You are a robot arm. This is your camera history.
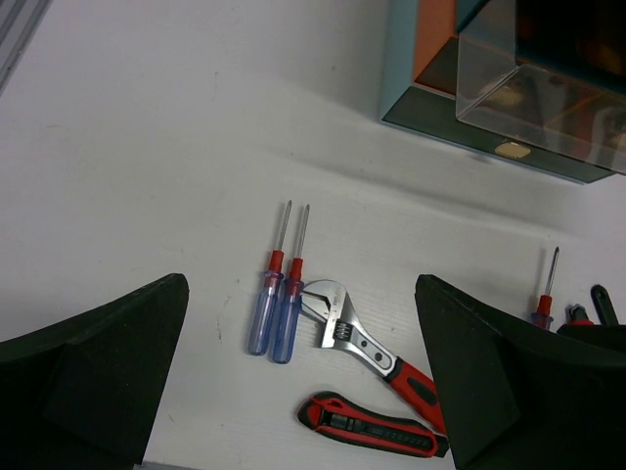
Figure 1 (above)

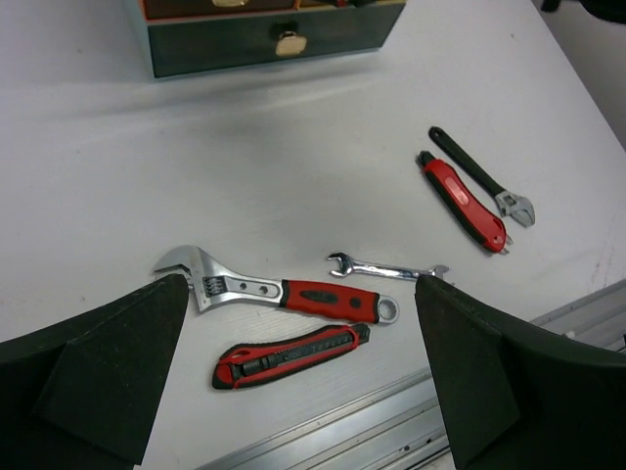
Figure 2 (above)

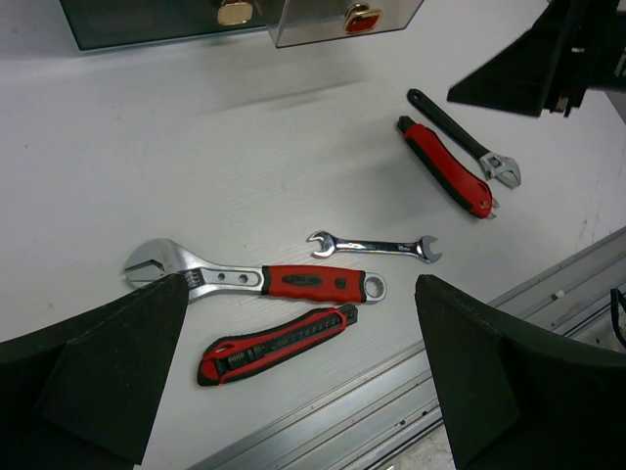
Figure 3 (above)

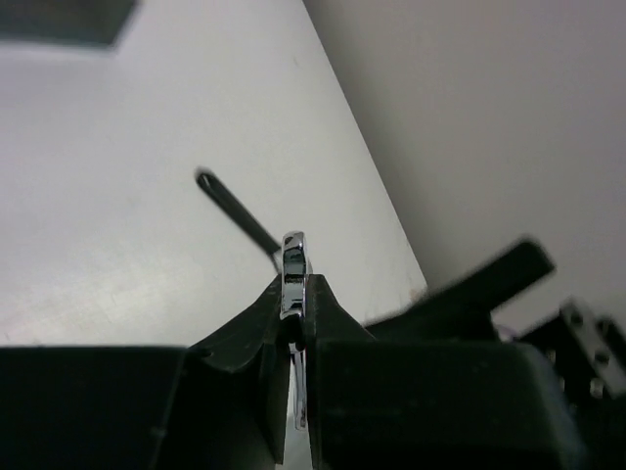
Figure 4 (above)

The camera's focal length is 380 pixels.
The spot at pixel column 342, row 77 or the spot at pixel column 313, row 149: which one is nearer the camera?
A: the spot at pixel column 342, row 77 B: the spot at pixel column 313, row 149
B
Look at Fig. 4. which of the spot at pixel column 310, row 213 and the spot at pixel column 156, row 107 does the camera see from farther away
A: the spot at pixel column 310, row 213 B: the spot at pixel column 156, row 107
A
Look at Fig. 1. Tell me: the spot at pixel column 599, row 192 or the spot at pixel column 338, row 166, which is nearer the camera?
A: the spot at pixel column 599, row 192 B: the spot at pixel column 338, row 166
B
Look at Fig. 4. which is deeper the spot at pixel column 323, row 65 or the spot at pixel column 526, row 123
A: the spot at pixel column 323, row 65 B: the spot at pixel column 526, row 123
A
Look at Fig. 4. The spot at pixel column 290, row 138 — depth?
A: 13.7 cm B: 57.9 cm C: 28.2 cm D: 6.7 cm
B
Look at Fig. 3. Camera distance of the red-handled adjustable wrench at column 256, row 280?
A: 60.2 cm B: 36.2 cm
B
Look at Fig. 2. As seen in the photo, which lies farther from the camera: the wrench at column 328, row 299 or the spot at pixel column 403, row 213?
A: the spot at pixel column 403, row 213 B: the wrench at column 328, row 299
A
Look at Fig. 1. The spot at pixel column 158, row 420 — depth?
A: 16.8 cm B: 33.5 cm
B
